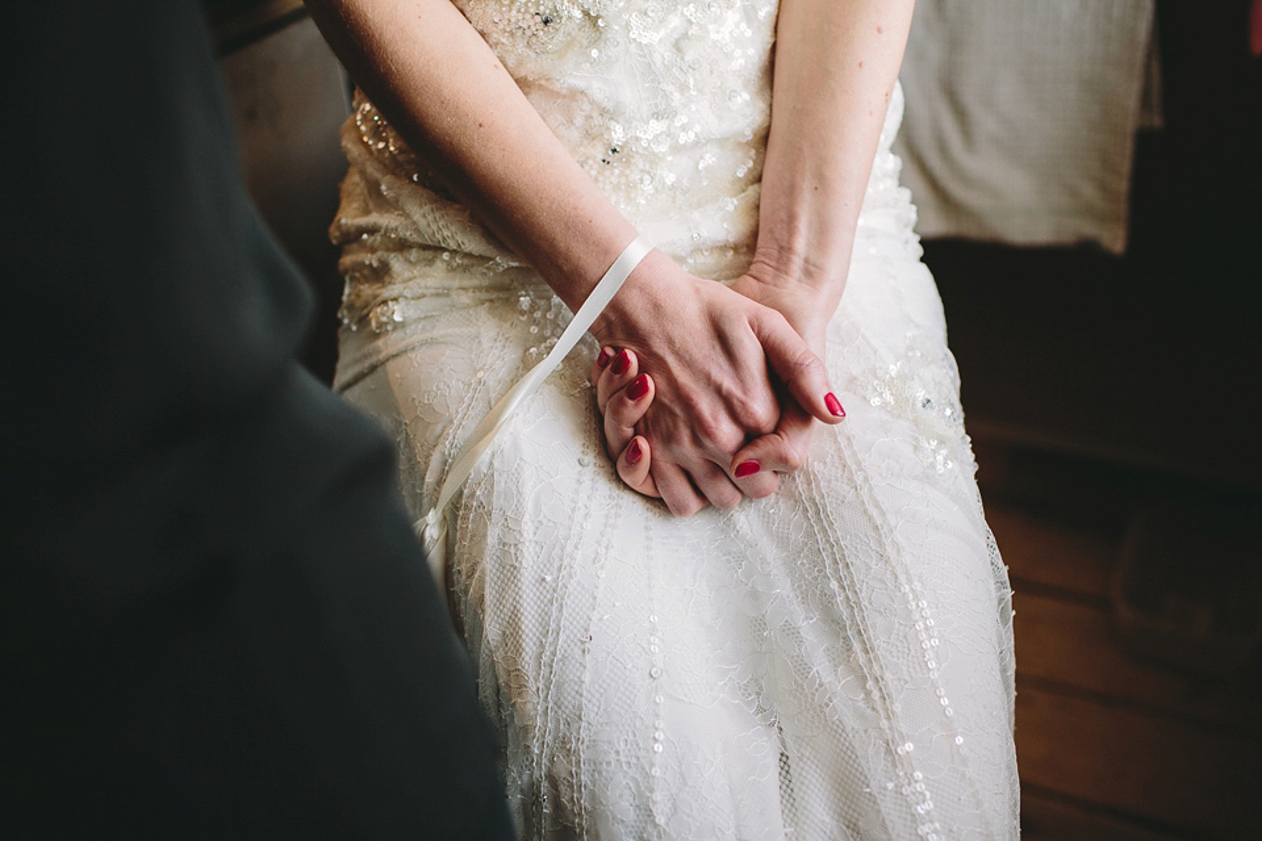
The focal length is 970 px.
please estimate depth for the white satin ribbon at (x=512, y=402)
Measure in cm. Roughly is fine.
About 54 centimetres.

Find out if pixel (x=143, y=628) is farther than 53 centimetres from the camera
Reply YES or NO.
NO

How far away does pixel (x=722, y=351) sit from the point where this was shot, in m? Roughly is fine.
Somewhere near 0.54 metres.

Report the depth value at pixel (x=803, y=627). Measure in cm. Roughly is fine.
Its depth is about 50 centimetres.

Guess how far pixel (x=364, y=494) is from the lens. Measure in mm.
307 millimetres.

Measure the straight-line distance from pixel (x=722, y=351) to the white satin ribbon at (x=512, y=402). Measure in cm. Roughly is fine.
I get 12 centimetres.

